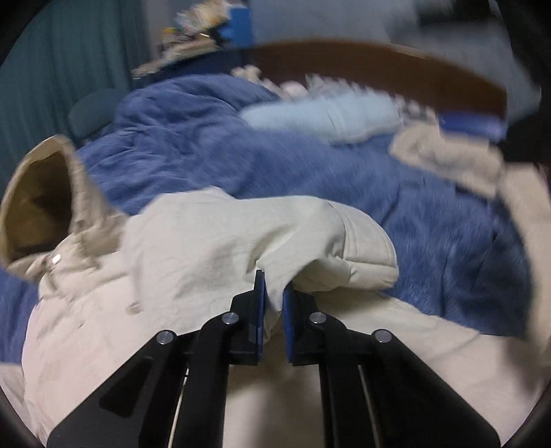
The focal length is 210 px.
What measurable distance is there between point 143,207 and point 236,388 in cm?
36.0

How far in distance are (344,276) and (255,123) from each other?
1.704ft

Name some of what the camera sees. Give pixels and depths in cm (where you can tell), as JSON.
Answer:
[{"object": "blue fleece bedspread", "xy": [310, 165], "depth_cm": 33.6}, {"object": "cream hooded puffer jacket", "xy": [193, 248]}]

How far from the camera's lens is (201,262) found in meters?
0.121

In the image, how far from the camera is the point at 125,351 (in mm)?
159

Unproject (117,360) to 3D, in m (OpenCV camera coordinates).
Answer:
(-0.174, 0.151, 0.149)

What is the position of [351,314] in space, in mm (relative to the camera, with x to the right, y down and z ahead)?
(59, 69, 146)

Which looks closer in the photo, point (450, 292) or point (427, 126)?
point (450, 292)

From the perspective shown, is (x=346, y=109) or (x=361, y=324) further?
(x=346, y=109)

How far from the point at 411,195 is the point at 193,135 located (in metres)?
0.523

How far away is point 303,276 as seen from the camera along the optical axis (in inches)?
4.59

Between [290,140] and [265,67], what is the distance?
3.161ft

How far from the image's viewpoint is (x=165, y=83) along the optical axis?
0.581m

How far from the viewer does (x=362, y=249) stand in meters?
0.135

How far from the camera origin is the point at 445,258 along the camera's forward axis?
198mm

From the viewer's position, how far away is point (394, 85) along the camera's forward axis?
643 mm

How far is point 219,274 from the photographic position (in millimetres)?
121

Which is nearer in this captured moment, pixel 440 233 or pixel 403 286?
pixel 403 286
